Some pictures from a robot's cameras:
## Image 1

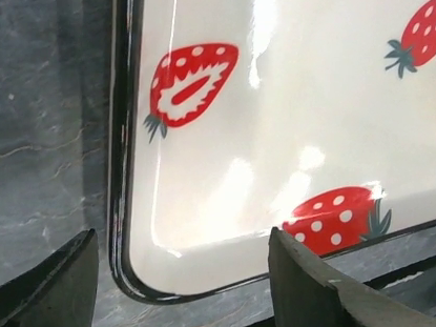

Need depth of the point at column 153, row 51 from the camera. 148 millimetres
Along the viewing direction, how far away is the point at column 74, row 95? 150 millimetres
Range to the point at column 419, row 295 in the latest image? 408 millimetres
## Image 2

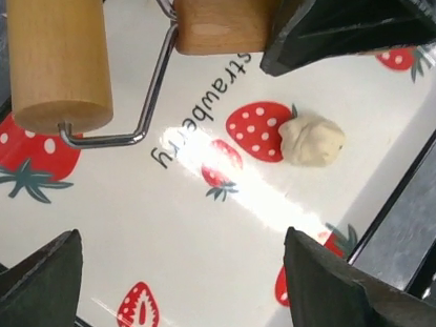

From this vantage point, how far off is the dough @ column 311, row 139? 326 millimetres
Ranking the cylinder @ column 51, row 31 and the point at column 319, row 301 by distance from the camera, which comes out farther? the cylinder @ column 51, row 31
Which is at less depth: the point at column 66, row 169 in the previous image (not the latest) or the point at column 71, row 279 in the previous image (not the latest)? the point at column 71, row 279 in the previous image (not the latest)
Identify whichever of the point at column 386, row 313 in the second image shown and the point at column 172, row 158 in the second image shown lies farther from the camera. the point at column 172, row 158 in the second image shown
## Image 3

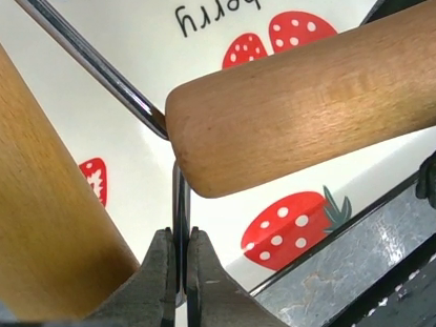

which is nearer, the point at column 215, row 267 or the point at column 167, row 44 the point at column 215, row 267
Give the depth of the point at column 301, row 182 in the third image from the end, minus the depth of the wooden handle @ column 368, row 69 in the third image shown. 134 millimetres
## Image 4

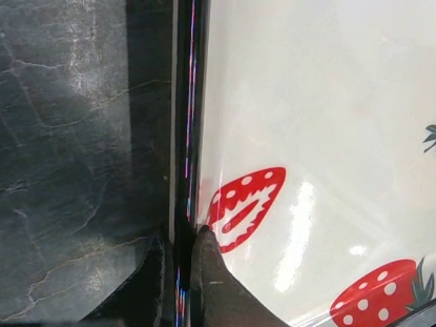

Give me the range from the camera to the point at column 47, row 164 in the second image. 303 millimetres
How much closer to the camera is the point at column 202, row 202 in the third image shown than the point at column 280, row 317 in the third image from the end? 71 millimetres
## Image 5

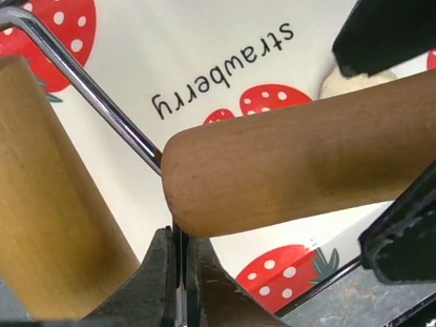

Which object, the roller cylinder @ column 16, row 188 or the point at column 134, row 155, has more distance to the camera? the point at column 134, row 155
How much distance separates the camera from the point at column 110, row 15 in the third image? 240 millimetres
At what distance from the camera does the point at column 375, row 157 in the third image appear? 324 millimetres
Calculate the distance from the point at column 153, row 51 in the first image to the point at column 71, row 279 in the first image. 78 millimetres
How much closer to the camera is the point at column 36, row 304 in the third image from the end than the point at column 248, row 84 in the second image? 226 millimetres
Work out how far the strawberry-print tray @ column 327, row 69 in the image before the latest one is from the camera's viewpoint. 153 millimetres
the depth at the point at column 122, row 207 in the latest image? 302 millimetres
